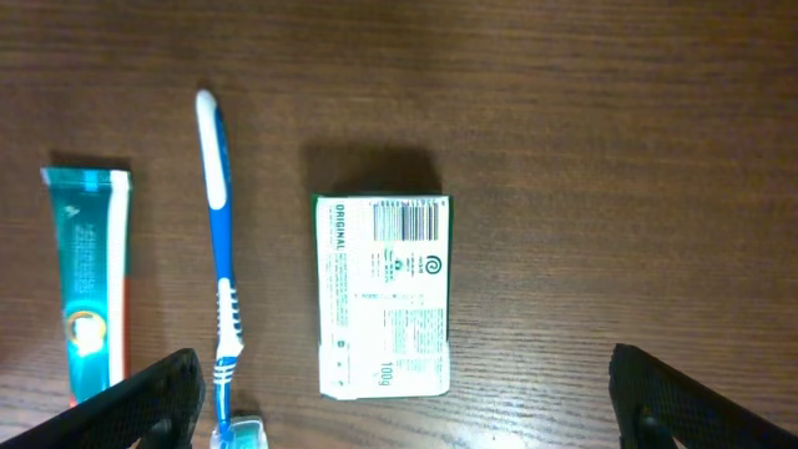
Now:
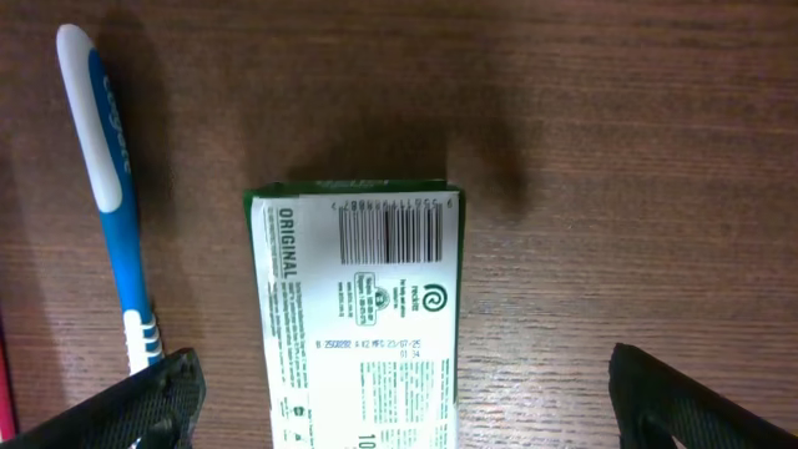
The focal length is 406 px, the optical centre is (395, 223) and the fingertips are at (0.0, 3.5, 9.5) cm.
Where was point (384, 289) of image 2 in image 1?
[401, 258]
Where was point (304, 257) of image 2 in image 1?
[350, 236]
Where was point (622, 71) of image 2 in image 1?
[557, 121]
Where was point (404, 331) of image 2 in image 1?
[413, 287]
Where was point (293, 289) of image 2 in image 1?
[342, 258]
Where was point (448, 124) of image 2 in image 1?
[442, 154]
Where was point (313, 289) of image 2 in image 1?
[355, 258]
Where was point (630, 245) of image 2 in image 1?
[569, 238]
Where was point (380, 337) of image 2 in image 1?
[398, 292]
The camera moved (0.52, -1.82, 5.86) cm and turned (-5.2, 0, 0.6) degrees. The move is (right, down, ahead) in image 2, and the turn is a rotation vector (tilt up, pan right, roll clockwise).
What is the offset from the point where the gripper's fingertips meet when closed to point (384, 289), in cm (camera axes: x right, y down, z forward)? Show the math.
Match in image 1: (401, 258)
Lens distortion: small
Without the rotation = (401, 258) rotated by (5.2, 0, -0.6) degrees = (401, 221)
Parallax in y = 221 - 289 = -68 px
Pixels from centre = 221 - 223 = -2 px
Depth = (focal length * move down - pixels from centre * move ahead) / parallax = (406 * (-1.82) - (-2) * 5.86) / (-68) = (-738.92 - (-11.72)) / (-68) = -727.2 / (-68) = 10.7 cm
Right of the camera = (x - centre x) * depth / focal length = (384 - 395) * 10.7 / 406 = -0.3 cm
Down from the camera = (y - centre y) * depth / focal length = (289 - 223) * 10.7 / 406 = 1.7 cm
From the fingertips = (right, down, depth) - fingertips = (-0.3, 1.7, 10.7) - (0.0, 3.5, 9.5) = (-0.3, -1.8, 1.2) cm
Is that point where the fingertips would close? no
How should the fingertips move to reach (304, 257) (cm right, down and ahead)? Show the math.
Match in image 1: (350, 236)
Lens distortion: small
Without the rotation = (350, 236) rotated by (5.2, 0, -0.6) degrees = (350, 200)
Parallax in y = 200 - 257 = -57 px
Pixels from centre = 200 - 223 = -23 px
Depth = (focal length * move down - pixels from centre * move ahead) / parallax = (406 * (-1.82) - (-23) * 5.86) / (-57) = (-738.92 - (-134.78)) / (-57) = -604.14 / (-57) = 10.6 cm
Right of the camera = (x - centre x) * depth / focal length = (304 - 395) * 10.6 / 406 = -2.4 cm
Down from the camera = (y - centre y) * depth / focal length = (257 - 223) * 10.6 / 406 = 0.9 cm
From the fingertips = (right, down, depth) - fingertips = (-2.4, 0.9, 10.6) - (0.0, 3.5, 9.5) = (-2.4, -2.6, 1.1) cm
Is that point where the fingertips would close? no
